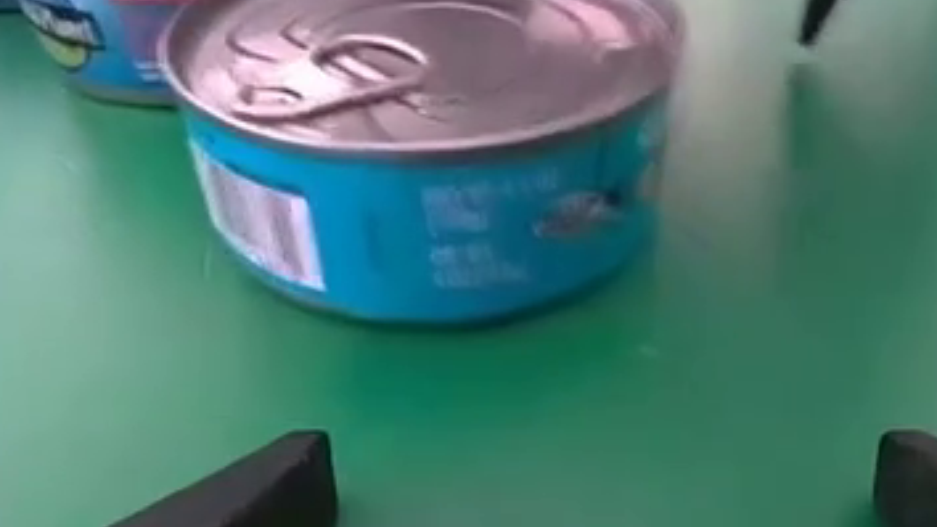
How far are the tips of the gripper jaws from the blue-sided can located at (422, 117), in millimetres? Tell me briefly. The distance from the fingertips to the blue-sided can located at (422, 117) is 56 mm.
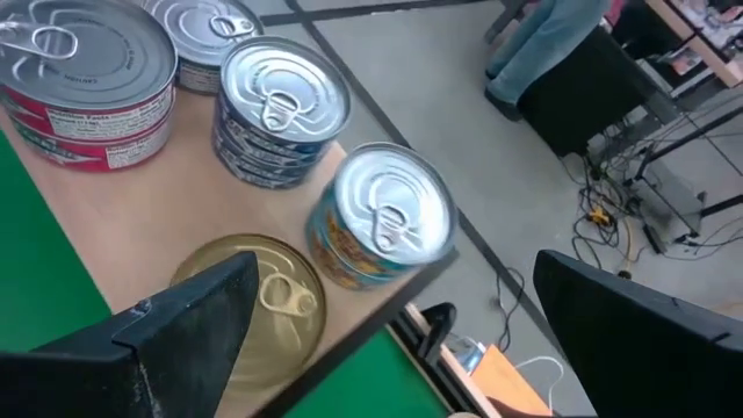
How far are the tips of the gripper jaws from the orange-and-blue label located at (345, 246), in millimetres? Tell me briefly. The distance from the fingertips to the orange-and-blue label located at (345, 246) is 120 mm.
